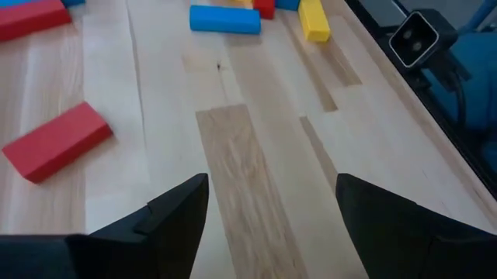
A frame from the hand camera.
When rendering a z-buffer whose values increase with distance from the camera, which has the smaller value, the red block seen at (45, 149) or the blue block seen at (213, 18)? -> the red block
Shove the blue block seen at (213, 18) toward the red block seen at (45, 149): does it go right or left in this picture? -> left
Using only one horizontal arrow key, which one, left or right, walks a crosshair from the yellow block seen at (313, 19) onto the red block seen at (45, 149)? -> left
Split the photo with one vertical cut so the yellow block seen at (313, 19) and the blue block seen at (213, 18) land in different parts: is the blue block seen at (213, 18) in the right or left part? -> left
